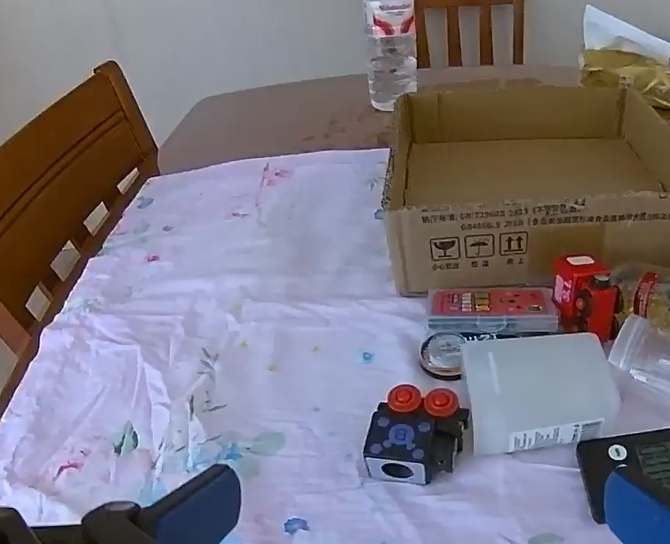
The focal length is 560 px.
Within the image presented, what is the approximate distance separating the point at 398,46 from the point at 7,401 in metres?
0.575

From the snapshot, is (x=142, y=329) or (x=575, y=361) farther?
(x=142, y=329)

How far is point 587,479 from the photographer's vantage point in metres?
0.262

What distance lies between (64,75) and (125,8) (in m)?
0.304

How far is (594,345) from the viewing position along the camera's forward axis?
295 mm

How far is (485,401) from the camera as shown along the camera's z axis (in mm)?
281

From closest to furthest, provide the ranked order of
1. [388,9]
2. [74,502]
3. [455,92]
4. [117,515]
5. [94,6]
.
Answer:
[117,515] < [74,502] < [455,92] < [388,9] < [94,6]

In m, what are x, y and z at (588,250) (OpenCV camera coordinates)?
(0.178, -0.018, 0.369)

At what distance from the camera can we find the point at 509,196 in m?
0.478

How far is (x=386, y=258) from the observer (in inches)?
17.98

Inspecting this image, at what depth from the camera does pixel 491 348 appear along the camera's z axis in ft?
1.008

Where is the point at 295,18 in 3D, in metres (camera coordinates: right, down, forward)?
(-0.124, -0.683, 1.400)

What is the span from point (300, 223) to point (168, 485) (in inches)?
10.74

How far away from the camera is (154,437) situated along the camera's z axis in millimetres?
348

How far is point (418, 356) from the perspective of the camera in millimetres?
367

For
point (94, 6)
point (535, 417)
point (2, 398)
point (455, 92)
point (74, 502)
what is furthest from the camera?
point (94, 6)

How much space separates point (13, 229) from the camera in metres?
0.555

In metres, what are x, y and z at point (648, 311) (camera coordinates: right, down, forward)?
(0.193, 0.021, 0.307)

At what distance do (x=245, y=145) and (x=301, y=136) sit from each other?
0.236 feet

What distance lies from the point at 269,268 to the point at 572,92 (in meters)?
0.361

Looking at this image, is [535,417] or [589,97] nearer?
[535,417]

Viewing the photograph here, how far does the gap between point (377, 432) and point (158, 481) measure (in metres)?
0.145
